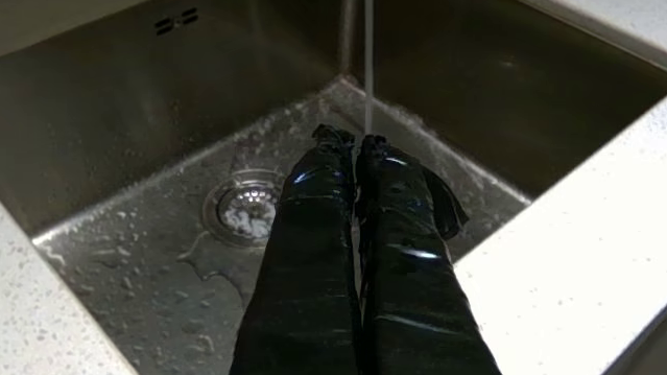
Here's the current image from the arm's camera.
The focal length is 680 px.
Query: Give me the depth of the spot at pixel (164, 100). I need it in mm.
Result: Its depth is about 710 millimeters.
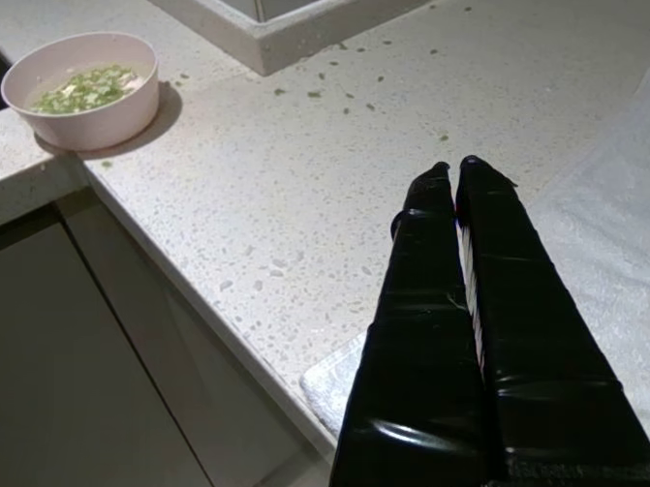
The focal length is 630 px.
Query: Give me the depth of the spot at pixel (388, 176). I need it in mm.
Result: Its depth is about 475 millimeters.
